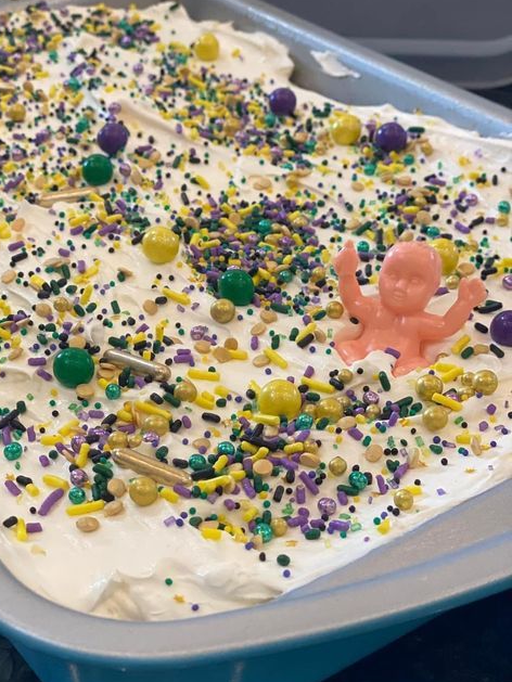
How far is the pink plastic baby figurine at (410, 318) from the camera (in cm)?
24.1
